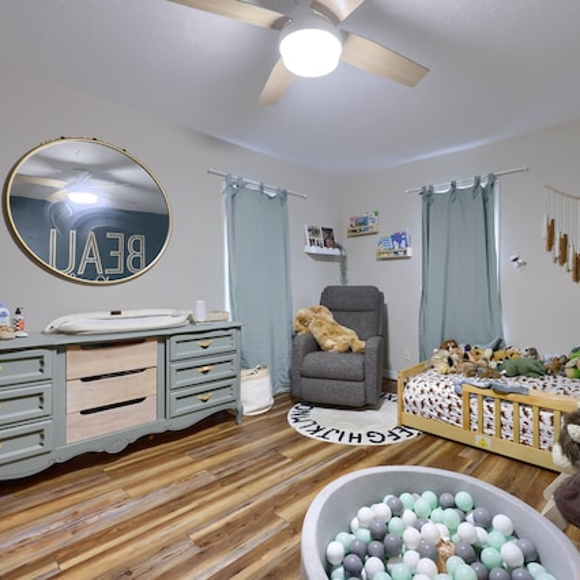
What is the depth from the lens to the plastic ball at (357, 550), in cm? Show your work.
Edge pixels: (360, 539), (360, 562)
Actual size parallel to the image plane ~ 7.9 cm
Size in the image = 562 - 539 = 23 px
Focal length ~ 360 px
Distance = focal length * actual size / size in the image = 360 * 7.9 / 23 = 123.7 cm
